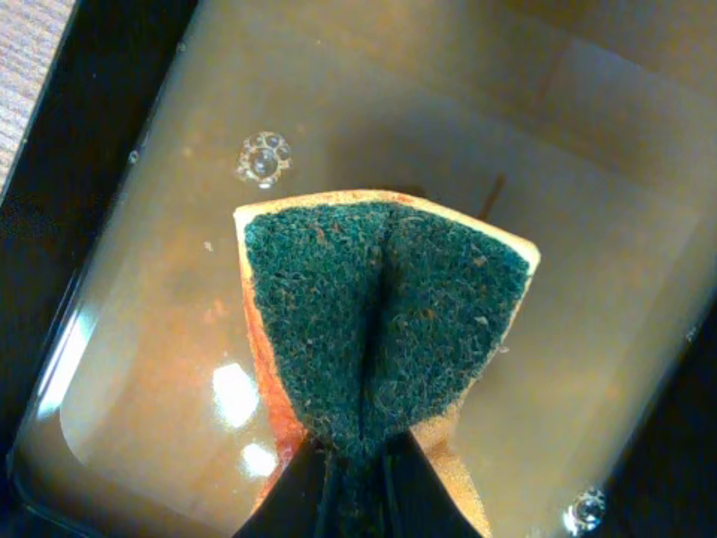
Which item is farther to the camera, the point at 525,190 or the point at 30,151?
the point at 525,190

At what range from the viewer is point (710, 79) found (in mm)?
139

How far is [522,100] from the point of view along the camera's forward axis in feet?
0.462

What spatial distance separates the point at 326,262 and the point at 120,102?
85 mm

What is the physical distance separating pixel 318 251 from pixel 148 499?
0.400 feet

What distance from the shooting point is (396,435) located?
0.083 metres

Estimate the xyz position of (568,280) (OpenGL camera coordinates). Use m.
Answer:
(0.063, -0.003, -0.146)

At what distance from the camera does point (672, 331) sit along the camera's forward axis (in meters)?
0.146

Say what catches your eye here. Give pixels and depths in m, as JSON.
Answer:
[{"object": "sponge", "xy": [377, 323], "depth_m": 0.089}]

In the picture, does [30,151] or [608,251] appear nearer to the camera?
[30,151]

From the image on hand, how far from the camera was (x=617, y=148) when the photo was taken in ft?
0.464

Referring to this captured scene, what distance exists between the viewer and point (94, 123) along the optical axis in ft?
0.410

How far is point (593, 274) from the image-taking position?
5.72 inches

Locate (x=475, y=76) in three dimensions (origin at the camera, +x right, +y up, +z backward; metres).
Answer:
(0.034, 0.056, -0.141)

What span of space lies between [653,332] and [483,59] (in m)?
0.096

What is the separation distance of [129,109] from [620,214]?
145 millimetres

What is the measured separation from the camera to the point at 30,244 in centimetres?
12.3

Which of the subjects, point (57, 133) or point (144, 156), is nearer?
point (57, 133)
